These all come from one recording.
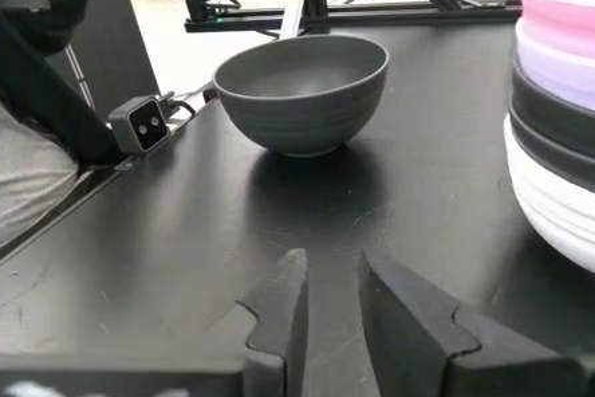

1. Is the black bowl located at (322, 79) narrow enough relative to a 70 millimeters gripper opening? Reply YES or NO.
NO.
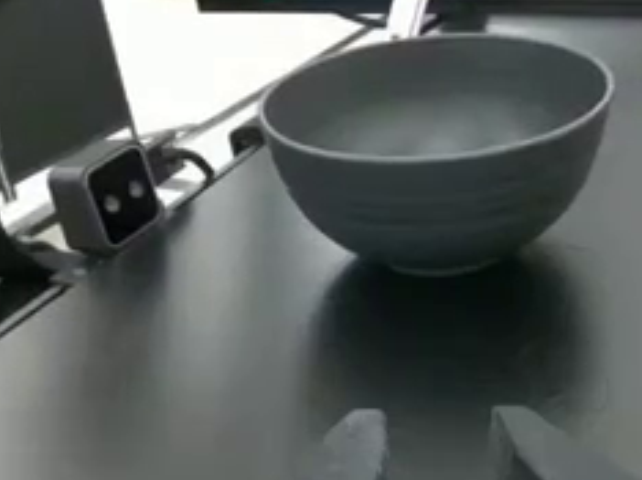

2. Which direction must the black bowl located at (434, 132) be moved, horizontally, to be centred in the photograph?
left
